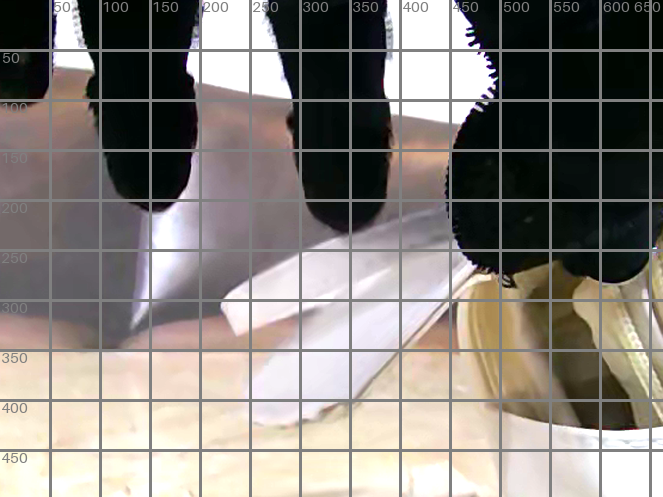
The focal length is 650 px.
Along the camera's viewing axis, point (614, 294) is 5.5 inches out.
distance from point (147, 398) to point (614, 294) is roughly 12.5 inches
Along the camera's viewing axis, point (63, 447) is 11.9 inches out.
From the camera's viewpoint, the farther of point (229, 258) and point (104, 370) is point (229, 258).
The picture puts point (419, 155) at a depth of 23.4 inches.
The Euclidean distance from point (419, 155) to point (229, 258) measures 7.6 inches.
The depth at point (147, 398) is 15.5 inches.
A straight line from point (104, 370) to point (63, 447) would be 5.8 inches long.
